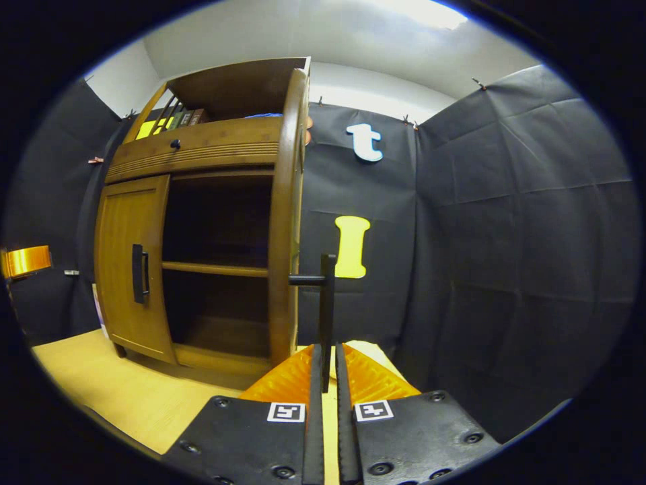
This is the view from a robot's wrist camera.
- Report the depth value at pixel (418, 117). Tell me briefly.
- Approximately 44.9 inches.
- Which one's further back, pixel (253, 184) or pixel (315, 135)? Answer in a sentence.
- Pixel (315, 135), it's more distant.
- how far between pixel (389, 150) and pixel (315, 135)
Tell me briefly.
- Around 16.5 inches, point to point.
- Say the depth of pixel (326, 172). Answer in a sentence.
- That's 39.2 inches.
- Can you tell how far pixel (389, 150) is from the camera? Tell me briefly.
- Somewhere near 41.8 inches.
- Determine whether pixel (349, 122) is positioned at a distance of less than 30 inches from the camera. Write 1 for yes and 0 for no.
- 0
- What is the depth value of pixel (347, 240)? Answer in a sentence.
- That's 39.7 inches.
